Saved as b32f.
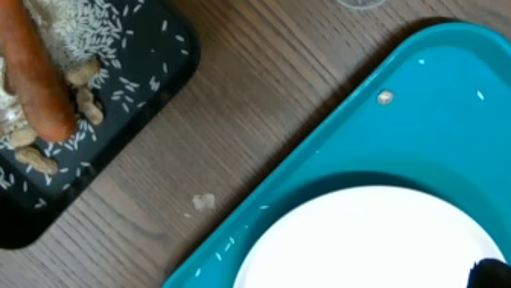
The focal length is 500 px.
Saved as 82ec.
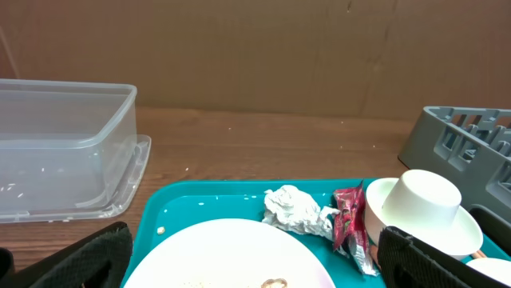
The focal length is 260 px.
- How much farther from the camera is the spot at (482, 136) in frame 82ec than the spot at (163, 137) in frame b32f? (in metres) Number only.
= 0.166
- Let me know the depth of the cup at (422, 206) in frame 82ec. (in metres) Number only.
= 0.258
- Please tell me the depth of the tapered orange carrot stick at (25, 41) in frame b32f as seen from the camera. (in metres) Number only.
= 0.291
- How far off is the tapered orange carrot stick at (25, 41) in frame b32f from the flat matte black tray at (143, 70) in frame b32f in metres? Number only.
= 0.074
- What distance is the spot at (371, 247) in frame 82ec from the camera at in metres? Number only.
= 0.279
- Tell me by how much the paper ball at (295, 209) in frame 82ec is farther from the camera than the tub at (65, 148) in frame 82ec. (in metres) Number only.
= 0.052
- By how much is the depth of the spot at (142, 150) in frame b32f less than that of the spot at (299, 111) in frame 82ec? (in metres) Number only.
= 0.301
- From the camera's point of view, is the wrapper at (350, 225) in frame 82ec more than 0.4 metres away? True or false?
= false
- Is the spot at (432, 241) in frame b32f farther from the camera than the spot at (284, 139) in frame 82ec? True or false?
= false
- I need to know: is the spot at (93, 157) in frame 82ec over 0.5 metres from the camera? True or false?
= false
